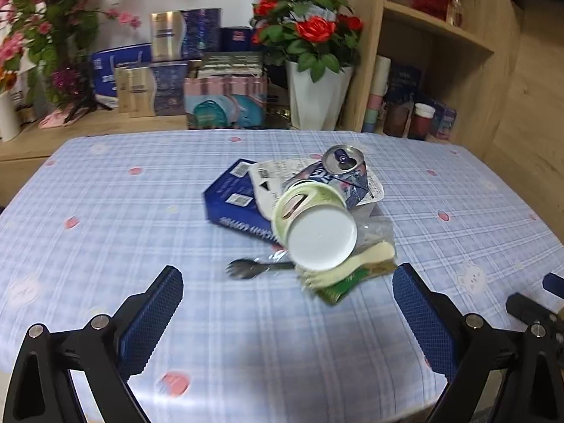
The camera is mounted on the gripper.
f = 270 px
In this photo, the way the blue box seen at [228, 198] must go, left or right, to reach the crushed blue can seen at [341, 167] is right.
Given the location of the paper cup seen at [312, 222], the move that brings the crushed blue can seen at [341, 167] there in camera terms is 1.8 inches to the left, 2.3 inches down and 3.0 inches back.
